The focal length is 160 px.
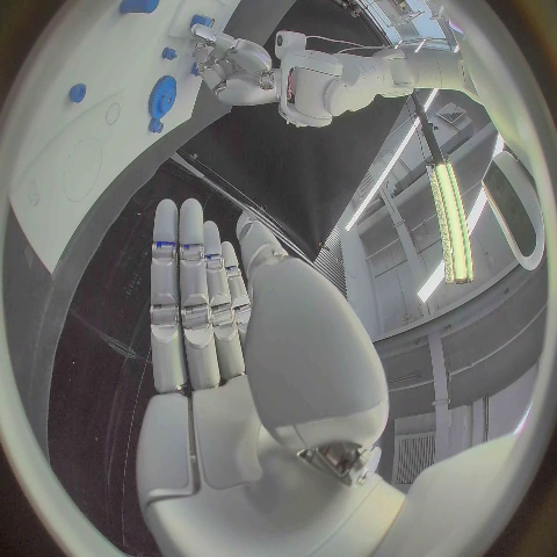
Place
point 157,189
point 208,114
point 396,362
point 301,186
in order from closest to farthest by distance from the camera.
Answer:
point 208,114 < point 157,189 < point 301,186 < point 396,362

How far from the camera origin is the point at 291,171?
1.071 metres

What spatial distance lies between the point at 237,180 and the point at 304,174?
51.1 cm

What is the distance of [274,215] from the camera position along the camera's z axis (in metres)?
1.218

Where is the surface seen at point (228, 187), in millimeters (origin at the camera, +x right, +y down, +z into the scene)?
(-324, -521, 1025)

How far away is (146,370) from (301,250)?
1317 mm

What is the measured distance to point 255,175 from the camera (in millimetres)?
1049

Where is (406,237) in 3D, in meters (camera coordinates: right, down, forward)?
(1.937, -0.473, 1.752)

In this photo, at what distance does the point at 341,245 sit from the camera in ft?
6.519

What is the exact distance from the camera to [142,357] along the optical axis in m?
0.518

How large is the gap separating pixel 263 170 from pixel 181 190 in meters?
0.585

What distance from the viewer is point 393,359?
170.2 centimetres

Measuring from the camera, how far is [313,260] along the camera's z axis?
1.474 meters

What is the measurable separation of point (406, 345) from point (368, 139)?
187.6 centimetres

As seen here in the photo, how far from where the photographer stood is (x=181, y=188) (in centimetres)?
77.0

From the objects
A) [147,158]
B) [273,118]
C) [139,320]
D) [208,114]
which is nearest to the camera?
[147,158]

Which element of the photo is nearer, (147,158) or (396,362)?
(147,158)

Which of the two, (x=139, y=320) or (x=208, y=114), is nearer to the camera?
(x=208, y=114)

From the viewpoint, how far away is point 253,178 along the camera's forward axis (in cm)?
105.5

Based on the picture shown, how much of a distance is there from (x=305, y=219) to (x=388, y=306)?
183.9 cm

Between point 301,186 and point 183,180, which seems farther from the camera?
point 301,186

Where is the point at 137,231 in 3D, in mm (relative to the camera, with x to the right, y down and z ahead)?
(-687, -189, 602)

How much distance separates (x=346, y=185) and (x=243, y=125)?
0.910 meters
